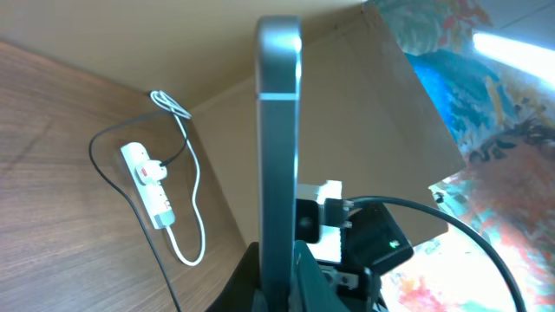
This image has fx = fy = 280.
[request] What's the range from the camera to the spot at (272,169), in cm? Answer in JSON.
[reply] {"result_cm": 6.4}
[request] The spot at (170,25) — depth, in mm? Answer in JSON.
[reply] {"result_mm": 632}
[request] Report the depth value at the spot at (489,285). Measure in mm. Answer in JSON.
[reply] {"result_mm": 2120}
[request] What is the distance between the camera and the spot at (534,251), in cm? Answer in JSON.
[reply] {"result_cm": 202.9}
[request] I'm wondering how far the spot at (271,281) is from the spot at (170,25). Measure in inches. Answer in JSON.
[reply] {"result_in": 27.3}
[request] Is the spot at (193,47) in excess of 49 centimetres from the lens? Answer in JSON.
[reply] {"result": true}
